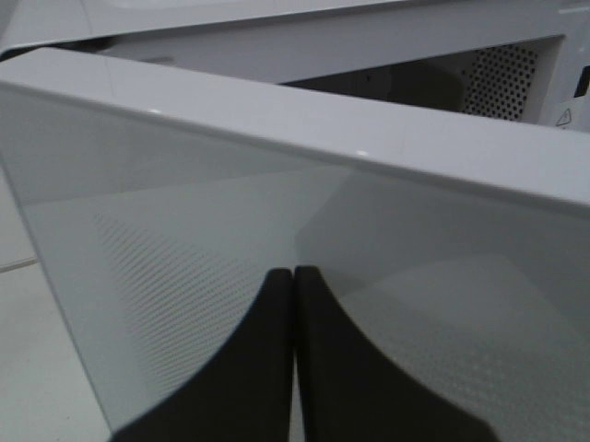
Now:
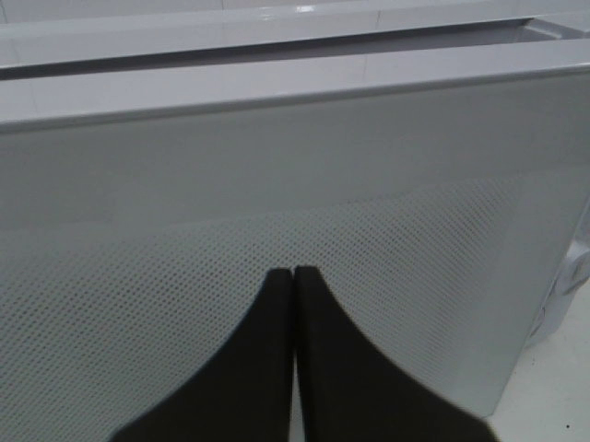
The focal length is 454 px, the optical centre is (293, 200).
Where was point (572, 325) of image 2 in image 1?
out of view
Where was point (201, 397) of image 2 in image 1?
on the gripper
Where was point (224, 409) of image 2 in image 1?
on the gripper
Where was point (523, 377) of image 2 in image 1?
out of view
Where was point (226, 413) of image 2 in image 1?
on the gripper
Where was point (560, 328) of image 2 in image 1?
out of view
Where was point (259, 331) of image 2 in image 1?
on the gripper
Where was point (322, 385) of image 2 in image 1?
on the gripper
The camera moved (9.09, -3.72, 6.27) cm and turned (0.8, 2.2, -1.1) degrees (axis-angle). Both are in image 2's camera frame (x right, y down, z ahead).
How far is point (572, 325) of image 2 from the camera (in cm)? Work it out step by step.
Match in image 1: out of view, so can't triangulate
Depth by eye ≈ 38.5 cm
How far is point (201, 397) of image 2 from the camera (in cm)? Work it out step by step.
Match in image 1: it moves with the camera, so can't triangulate
Depth by eye ≈ 6.6 cm
